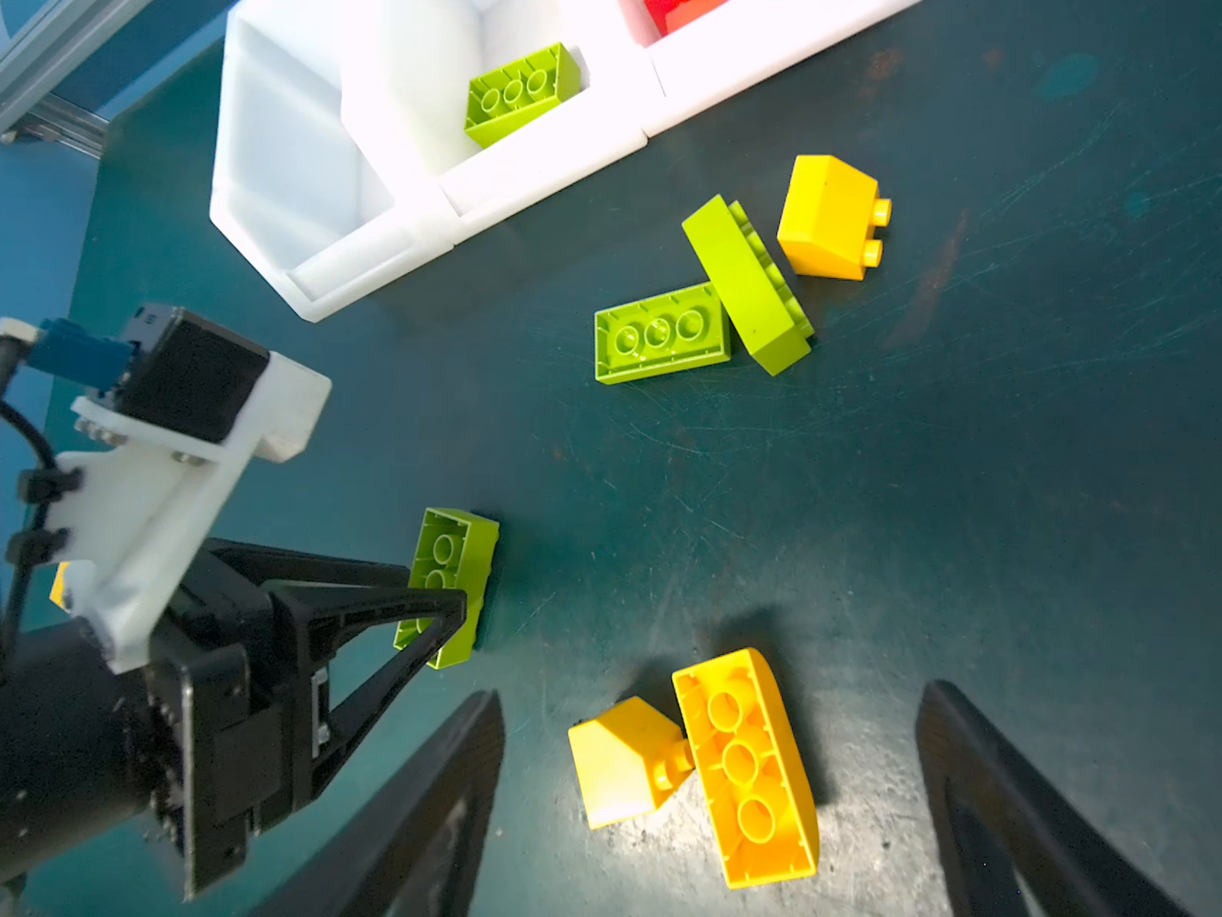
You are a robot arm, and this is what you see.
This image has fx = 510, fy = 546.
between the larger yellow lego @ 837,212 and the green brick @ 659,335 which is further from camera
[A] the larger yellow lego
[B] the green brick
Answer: [B]
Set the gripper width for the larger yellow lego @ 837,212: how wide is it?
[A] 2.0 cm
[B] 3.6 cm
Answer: [B]
